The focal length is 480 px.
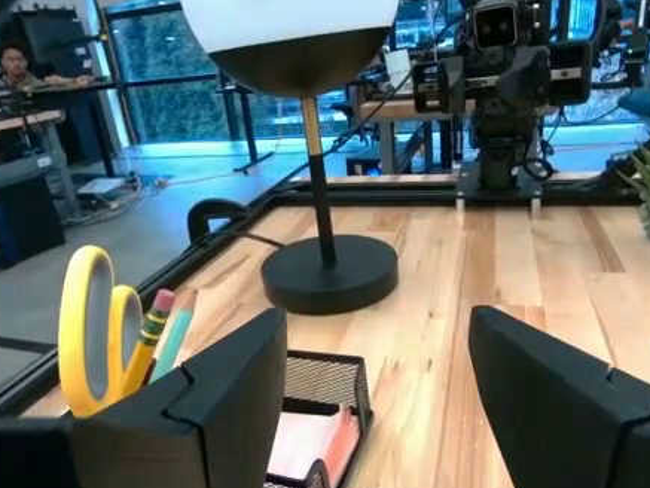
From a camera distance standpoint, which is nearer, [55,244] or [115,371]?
[115,371]

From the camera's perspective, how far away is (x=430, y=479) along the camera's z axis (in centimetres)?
28.8

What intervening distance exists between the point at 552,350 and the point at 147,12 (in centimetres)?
506.8

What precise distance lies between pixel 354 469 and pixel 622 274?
363mm

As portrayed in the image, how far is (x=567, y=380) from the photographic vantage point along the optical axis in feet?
0.227

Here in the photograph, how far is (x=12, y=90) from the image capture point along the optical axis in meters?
3.180

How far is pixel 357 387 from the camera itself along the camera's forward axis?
0.318 m

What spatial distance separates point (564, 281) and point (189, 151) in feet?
15.651

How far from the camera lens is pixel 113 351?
21.3 cm

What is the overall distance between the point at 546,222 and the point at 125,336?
0.575 meters

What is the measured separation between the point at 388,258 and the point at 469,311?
10.9cm

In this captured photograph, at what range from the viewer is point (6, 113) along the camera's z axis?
3.143 meters

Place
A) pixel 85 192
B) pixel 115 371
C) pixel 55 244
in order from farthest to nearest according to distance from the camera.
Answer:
pixel 85 192 → pixel 55 244 → pixel 115 371

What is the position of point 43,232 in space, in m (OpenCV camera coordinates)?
(-1.812, -0.071, 3.141)

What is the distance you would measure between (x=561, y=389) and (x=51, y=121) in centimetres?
392.3

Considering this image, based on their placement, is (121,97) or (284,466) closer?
(284,466)

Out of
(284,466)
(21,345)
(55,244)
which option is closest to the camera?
(284,466)

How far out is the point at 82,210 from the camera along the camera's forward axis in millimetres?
3715

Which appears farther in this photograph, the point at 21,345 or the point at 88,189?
the point at 88,189

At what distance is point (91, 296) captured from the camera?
0.676 ft

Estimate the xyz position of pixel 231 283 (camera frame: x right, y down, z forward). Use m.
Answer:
(-0.110, 0.047, 0.572)

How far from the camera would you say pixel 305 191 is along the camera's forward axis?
2.835 ft

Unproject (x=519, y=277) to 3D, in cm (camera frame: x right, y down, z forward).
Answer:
(20.8, 3.6, 50.7)
